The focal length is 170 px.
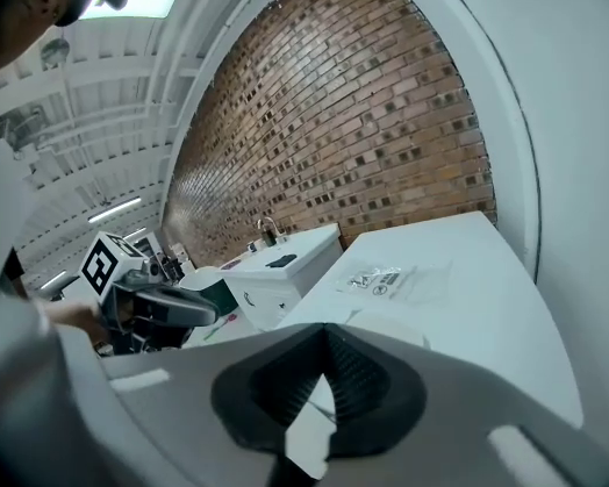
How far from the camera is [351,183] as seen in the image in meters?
0.906

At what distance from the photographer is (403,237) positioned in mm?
659

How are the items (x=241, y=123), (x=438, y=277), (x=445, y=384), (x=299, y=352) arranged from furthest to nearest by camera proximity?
(x=241, y=123), (x=438, y=277), (x=299, y=352), (x=445, y=384)

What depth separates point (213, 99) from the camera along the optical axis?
1.282 meters

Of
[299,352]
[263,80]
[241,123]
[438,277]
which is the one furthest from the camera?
[241,123]

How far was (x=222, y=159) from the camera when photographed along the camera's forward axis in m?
1.555

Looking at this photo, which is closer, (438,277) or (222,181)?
(438,277)

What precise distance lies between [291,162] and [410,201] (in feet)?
2.535

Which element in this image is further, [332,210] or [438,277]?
[332,210]

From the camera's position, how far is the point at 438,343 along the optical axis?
0.225 m

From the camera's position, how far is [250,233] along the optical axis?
70.04 inches

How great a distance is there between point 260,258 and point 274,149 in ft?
2.461

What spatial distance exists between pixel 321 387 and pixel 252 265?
0.907 metres

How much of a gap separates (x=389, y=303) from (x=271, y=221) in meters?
1.247

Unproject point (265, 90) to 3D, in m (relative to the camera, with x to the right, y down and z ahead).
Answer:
(-0.289, -1.013, 0.943)

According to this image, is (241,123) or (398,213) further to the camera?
(241,123)

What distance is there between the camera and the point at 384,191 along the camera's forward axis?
2.679 feet

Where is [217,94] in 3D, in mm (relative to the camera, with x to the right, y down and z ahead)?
(-813, -1302, 1219)

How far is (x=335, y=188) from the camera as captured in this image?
0.986m

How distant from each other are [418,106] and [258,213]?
138.2cm

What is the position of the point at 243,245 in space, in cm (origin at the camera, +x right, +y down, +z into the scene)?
(-70.0, 2.9, 199.6)

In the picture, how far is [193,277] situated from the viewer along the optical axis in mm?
2776

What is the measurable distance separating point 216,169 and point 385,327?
1.984 metres
